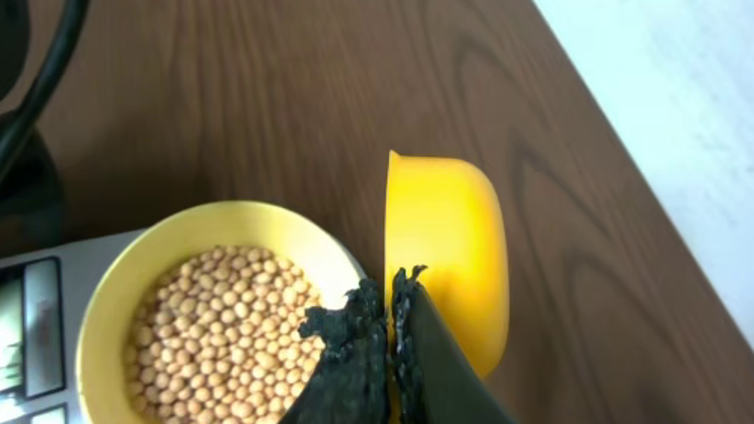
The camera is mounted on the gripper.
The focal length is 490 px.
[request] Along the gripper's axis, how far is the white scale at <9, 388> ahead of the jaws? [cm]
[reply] 9.0 cm.
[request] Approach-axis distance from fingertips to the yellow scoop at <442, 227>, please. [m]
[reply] 0.021 m.
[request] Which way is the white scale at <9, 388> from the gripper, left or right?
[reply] Left.
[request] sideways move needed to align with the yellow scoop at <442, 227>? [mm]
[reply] Right 16 mm.
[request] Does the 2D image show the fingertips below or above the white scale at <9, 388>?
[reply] Above.
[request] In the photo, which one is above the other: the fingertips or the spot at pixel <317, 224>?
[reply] The spot at pixel <317, 224>.
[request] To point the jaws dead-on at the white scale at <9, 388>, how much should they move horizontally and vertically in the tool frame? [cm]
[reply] Left 17.3 cm, then down 12.7 cm.
